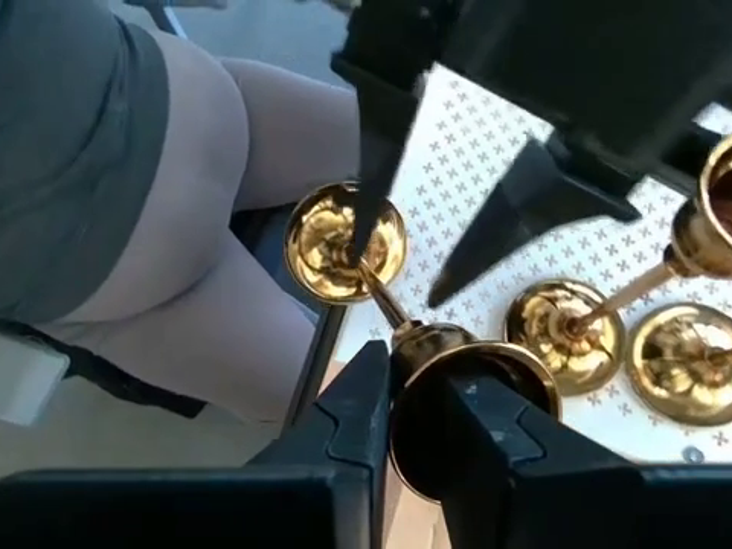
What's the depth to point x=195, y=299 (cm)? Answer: 69.9 centimetres
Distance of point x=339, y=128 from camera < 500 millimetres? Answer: no
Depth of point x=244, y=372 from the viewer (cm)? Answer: 73.4 centimetres
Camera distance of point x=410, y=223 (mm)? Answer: 317 millimetres
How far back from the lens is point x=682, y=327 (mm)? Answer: 267 millimetres
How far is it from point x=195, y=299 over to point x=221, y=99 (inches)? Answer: 11.1 inches
